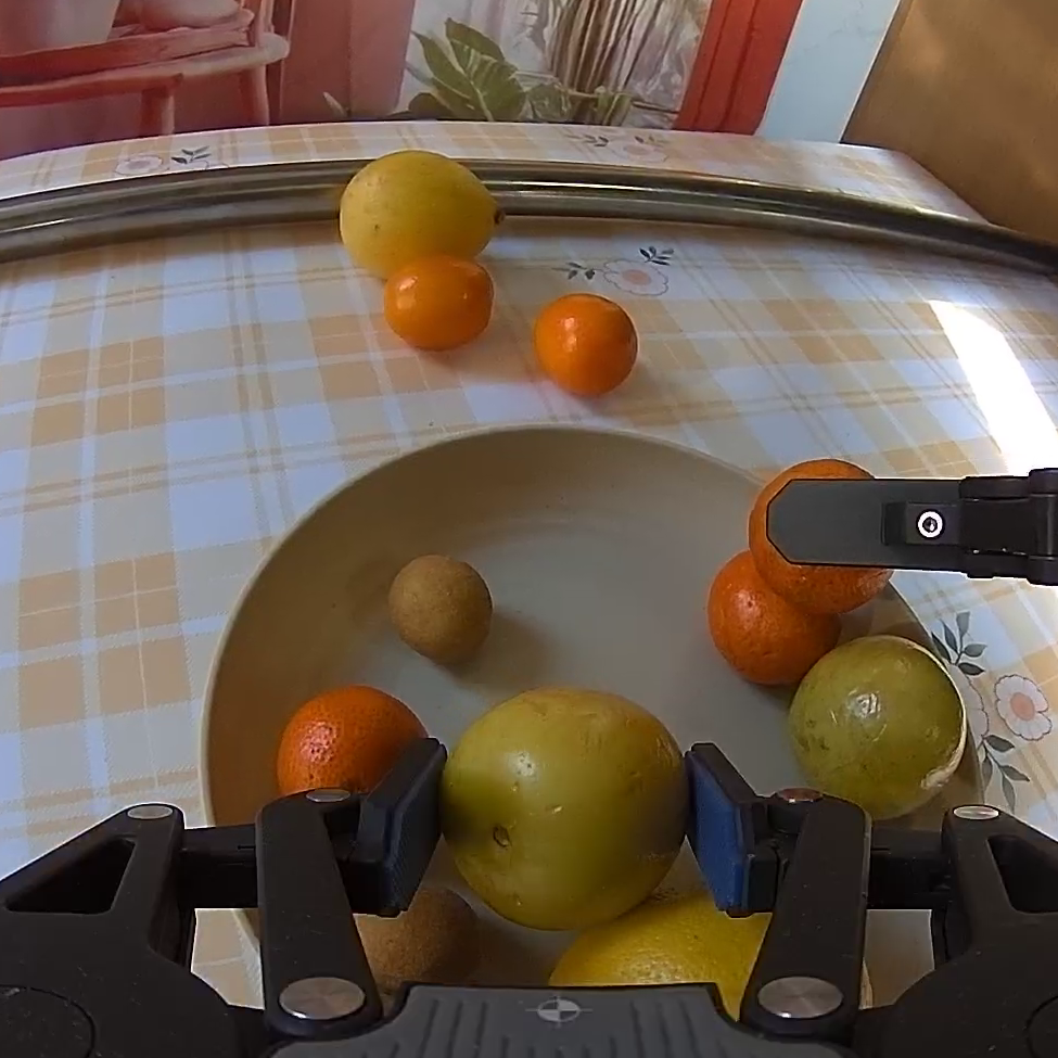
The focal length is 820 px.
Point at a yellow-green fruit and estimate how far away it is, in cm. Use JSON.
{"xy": [565, 800], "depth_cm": 12.0}
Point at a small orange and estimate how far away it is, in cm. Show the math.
Location: (765, 638)
Opposite edges: (733, 667), (784, 597)
Size in pixels = sqrt((784 - 733)^2 + (667 - 597)^2) = 87 px
Real size ≈ 2.3 cm
Distance from the camera = focal length * real size / size in pixels = 820 * 2.3 / 87 = 21.7 cm
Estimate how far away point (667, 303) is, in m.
0.347
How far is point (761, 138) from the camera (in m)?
0.545
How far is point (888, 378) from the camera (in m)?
0.353
